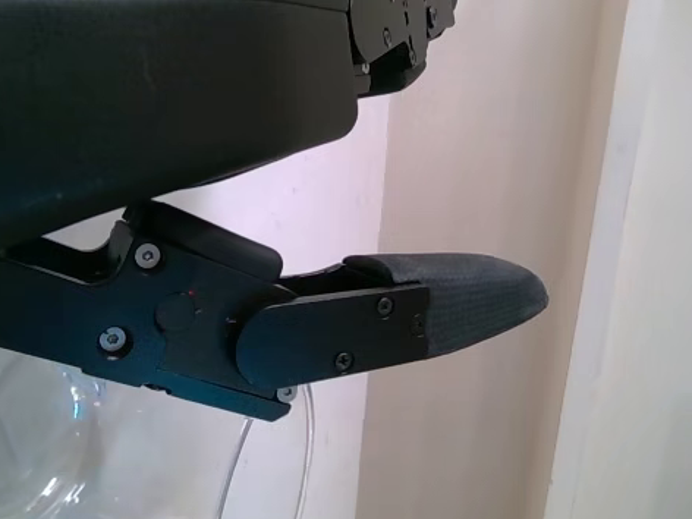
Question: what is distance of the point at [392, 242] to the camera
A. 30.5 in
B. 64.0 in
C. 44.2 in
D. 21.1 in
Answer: D

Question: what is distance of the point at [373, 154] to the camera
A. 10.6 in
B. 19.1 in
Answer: B

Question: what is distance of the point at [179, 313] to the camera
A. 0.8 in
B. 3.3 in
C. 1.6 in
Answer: B

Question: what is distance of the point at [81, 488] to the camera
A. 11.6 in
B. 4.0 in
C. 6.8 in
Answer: C

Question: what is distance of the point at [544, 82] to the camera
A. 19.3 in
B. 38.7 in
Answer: A

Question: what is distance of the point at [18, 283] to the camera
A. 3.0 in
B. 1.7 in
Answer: A

